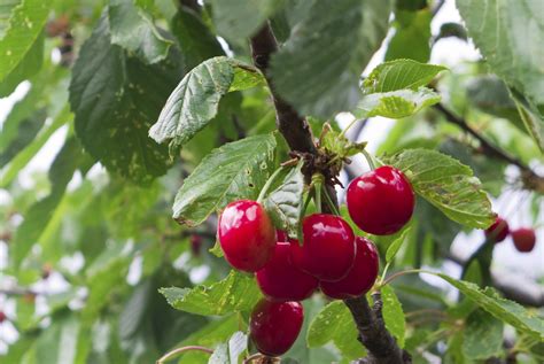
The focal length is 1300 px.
**Which is nearer to the camera, would you say: the green leaf at x=121, y=106 or the cluster of cherries at x=315, y=253? Tell me briefly.**
The cluster of cherries is closer to the camera.

**Range to the cherry stem at x=183, y=350 (cm)? Tell me briefly.**
The camera is 47.3 cm from the cherry stem at x=183, y=350.

**For this image, determine the depth of the red cherry at x=246, y=235. (Unit: cm) Tell me briefly.**
It's 39.4 cm away.

**I'm wondering how far the spot at pixel x=142, y=293 is from the green leaf at x=121, y=106. (Unit: cm) Tell me briefly.**
Best guess: 24.4 cm.

